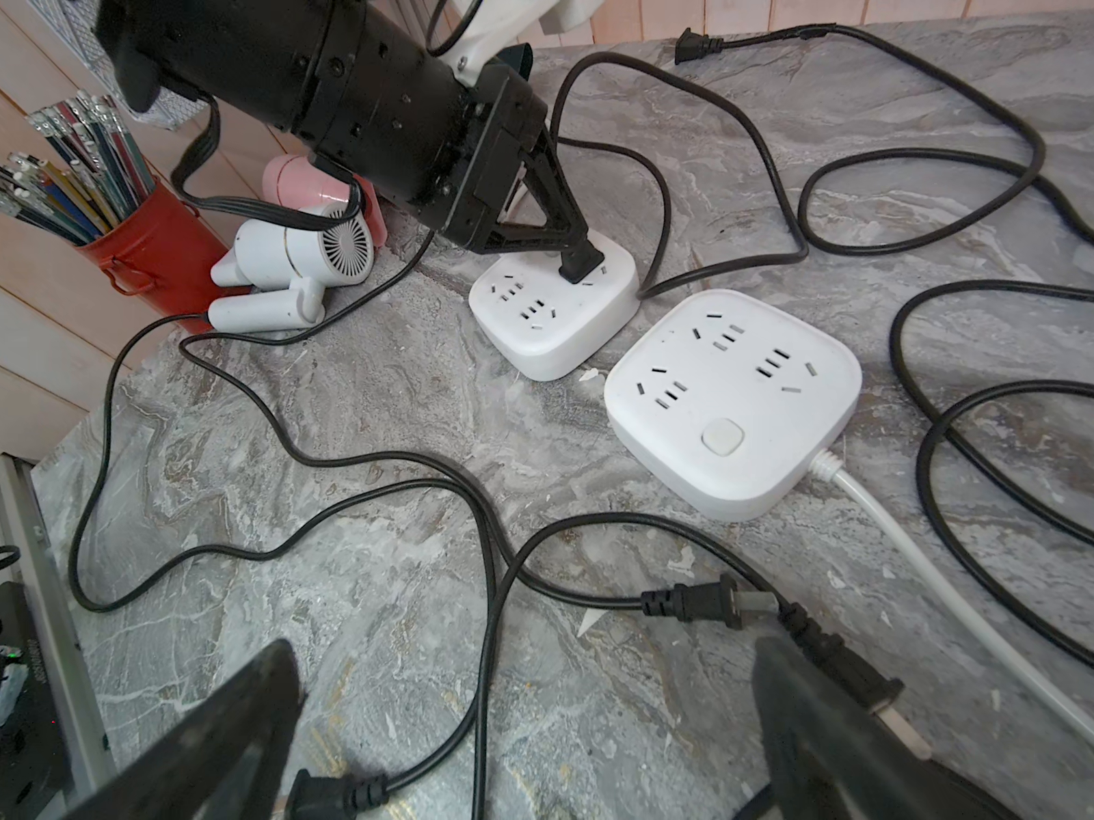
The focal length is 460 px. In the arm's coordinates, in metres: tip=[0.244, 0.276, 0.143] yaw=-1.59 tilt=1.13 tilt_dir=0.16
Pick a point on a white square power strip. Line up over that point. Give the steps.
White square power strip: pixel (735, 388)
Where the gripper would land: (637, 717)
Offset right in the image: about 0.069 m
Offset up in the image: about 0.122 m
Image right, in the arm's axes = (cos(yaw), sin(yaw)) = (cos(-1.59), sin(-1.59)) = (-0.019, -1.000)
Image up, in the arm's axes = (-sin(yaw), cos(yaw)) = (1.000, -0.019)
Move = offset right * image right + offset up * image up = 0.069 * (-0.019, -1.000) + 0.122 * (1.000, -0.019) = (0.121, -0.071) m
Target = tip + move = (0.244, 0.276) + (0.121, -0.071) = (0.365, 0.205) m
Length of the move = sqrt(0.121^2 + (-0.071)^2) = 0.140 m
Lined up before moving (within 0.02 m)? 0.140 >= 0.02, so no
